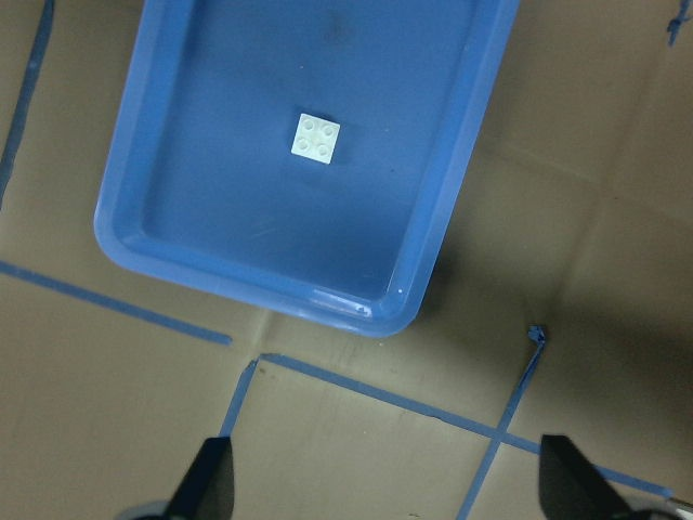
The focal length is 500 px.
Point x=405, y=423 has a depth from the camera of 46.1 centimetres.
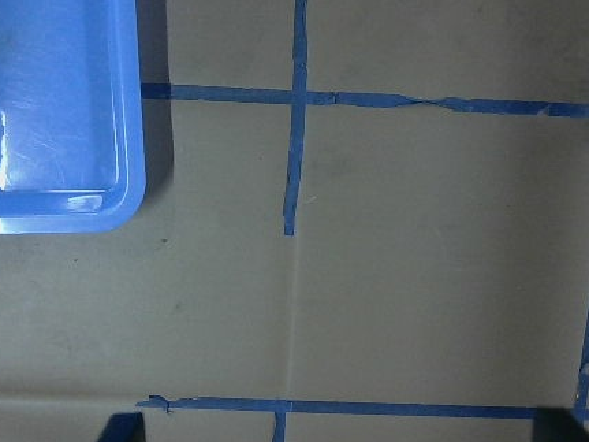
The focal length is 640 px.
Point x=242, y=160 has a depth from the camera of 46.0 centimetres.
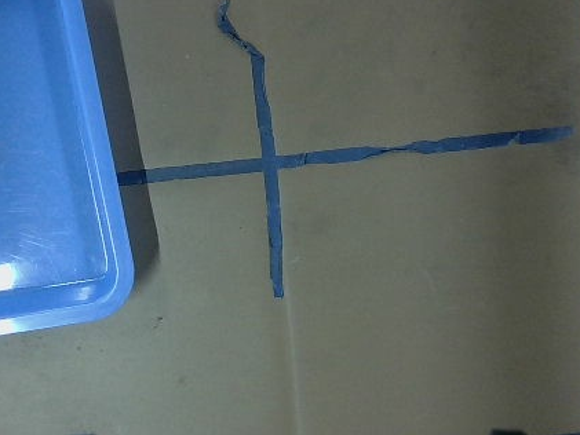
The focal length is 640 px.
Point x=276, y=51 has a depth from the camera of 45.7 centimetres.
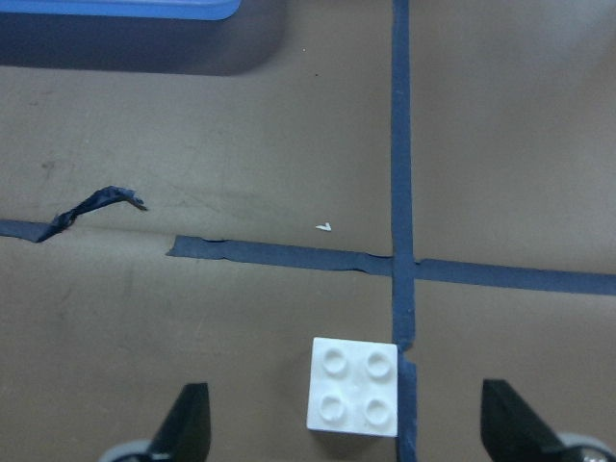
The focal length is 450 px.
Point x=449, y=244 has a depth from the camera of 20.8 centimetres.
